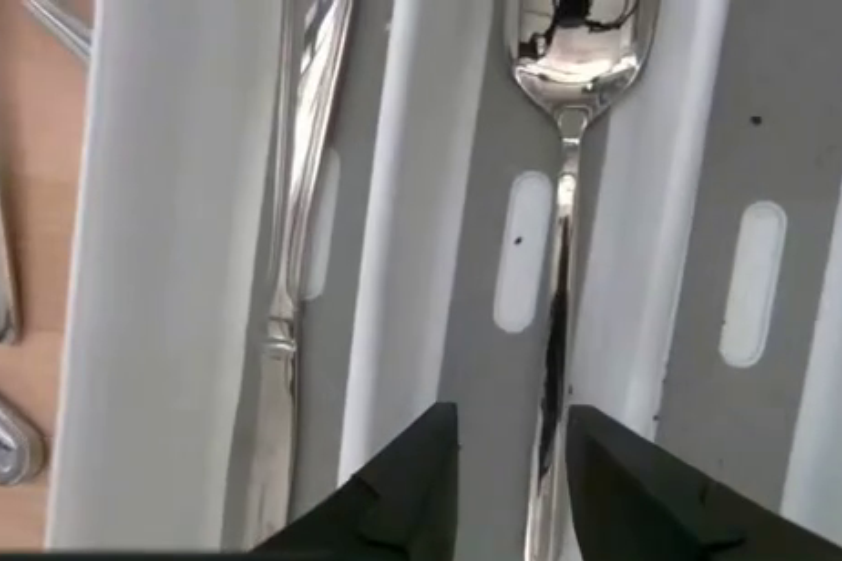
Is the spoon seen at (560, 219) less than 140 mm from the gripper's fingertips? Reply YES or NO.
YES

